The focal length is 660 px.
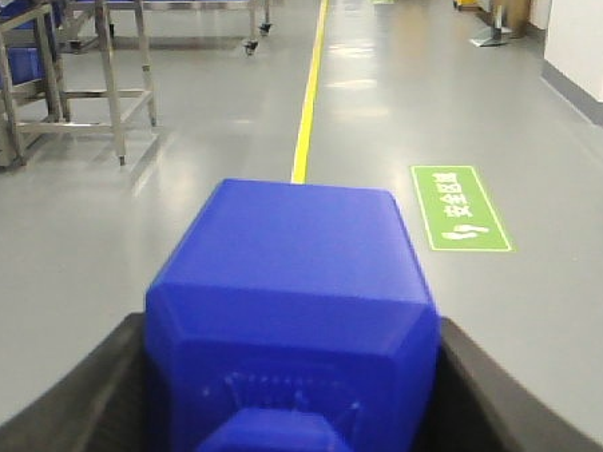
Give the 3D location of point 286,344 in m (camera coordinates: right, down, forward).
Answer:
(-0.002, 0.016, 0.093)

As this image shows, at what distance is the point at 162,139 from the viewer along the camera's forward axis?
10.816 ft

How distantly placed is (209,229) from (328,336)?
40mm

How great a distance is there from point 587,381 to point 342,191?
1683 mm

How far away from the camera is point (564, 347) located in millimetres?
1758

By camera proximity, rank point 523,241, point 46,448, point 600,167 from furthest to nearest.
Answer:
point 600,167 > point 523,241 > point 46,448

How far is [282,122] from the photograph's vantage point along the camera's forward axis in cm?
348.6

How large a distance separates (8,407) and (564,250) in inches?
67.22

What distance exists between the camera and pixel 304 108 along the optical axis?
145.47 inches

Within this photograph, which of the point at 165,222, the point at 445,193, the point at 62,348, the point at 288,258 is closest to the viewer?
the point at 288,258

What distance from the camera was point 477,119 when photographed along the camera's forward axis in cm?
344.7

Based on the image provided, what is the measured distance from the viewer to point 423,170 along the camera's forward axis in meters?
2.857

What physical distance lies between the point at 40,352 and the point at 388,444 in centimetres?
185.7

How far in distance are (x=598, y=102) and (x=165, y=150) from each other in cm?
212.5

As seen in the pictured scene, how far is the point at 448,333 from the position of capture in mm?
113

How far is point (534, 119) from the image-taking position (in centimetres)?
342.5

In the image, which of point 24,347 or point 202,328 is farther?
point 24,347

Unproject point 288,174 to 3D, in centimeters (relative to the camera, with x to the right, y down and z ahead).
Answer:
(-5.6, -22.0, 283.7)

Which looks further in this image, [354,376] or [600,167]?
[600,167]

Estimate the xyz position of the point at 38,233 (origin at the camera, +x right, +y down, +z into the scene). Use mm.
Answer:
(-952, 26, 2405)

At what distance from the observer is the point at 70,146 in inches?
127.26

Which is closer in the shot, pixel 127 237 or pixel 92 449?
pixel 92 449
